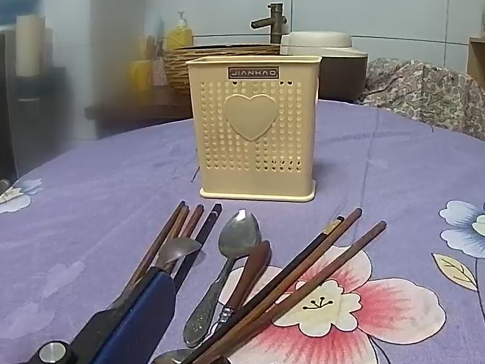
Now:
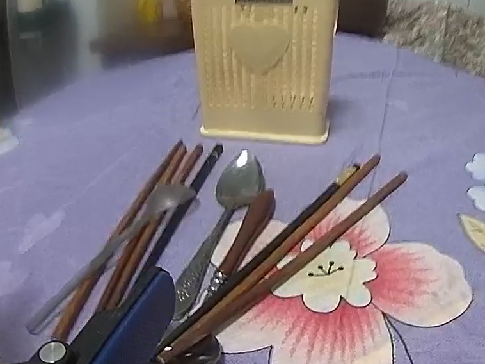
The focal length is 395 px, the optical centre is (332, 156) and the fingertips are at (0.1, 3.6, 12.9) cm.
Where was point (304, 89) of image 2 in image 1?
[291, 153]
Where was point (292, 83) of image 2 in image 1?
[281, 149]
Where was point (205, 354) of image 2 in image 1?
out of view
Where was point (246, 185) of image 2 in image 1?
[245, 238]
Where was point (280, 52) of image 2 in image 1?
[269, 122]
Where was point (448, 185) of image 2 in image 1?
[423, 230]
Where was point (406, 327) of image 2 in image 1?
[388, 345]
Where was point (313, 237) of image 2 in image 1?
[306, 278]
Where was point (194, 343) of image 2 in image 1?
[210, 363]
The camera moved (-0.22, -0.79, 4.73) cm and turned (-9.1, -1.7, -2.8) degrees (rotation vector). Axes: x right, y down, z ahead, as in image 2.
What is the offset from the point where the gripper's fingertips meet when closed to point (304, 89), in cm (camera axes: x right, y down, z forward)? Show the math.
Match in image 1: (291, 153)
Lens distortion: small
Corrected for the turn = (291, 153) rotated by (9.1, 1.7, 2.8) degrees = (304, 88)
Shift in y = 88 - 89 = -1 px, too small to triangulate
Estimated depth: about 36.6 cm
Right of the camera = (x - centre x) * depth / focal length = (304 - 332) * 36.6 / 395 = -2.6 cm
Down from the camera = (y - centre y) * depth / focal length = (89 - 156) * 36.6 / 395 = -6.2 cm
Offset = (right, down, depth) - fingertips = (-2.6, -6.2, 36.6) - (0.1, 3.6, 12.9) = (-2.7, -9.8, 23.7) cm
Between the fingers? no
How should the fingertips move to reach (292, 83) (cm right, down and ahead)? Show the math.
Match in image 1: (281, 149)
Lens distortion: small
Corrected for the turn = (281, 149) rotated by (9.1, 1.7, 2.8) degrees = (294, 83)
Shift in x = 294 - 292 = 2 px, too small to triangulate
Estimated depth: about 36.3 cm
Right of the camera = (x - centre x) * depth / focal length = (292 - 332) * 36.3 / 395 = -3.7 cm
Down from the camera = (y - centre y) * depth / focal length = (83 - 156) * 36.3 / 395 = -6.7 cm
Offset = (right, down, depth) - fingertips = (-3.7, -6.7, 36.3) - (0.1, 3.6, 12.9) = (-3.8, -10.3, 23.4) cm
Between the fingers? no
